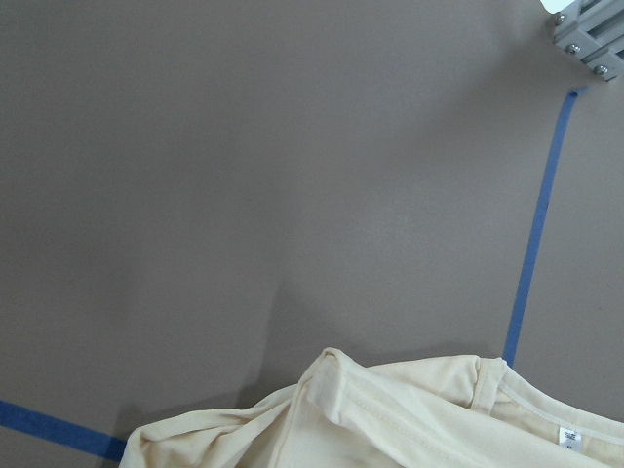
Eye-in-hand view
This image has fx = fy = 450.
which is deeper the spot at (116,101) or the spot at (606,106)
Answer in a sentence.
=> I'd go with the spot at (606,106).
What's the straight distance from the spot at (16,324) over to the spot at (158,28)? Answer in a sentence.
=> It comes to 0.173 m.
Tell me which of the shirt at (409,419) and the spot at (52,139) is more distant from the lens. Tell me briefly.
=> the shirt at (409,419)
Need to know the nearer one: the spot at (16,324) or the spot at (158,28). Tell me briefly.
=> The spot at (16,324), I think.
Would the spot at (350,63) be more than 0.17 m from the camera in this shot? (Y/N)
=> Y.
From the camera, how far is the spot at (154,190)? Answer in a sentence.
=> The spot at (154,190) sits about 0.241 m away.
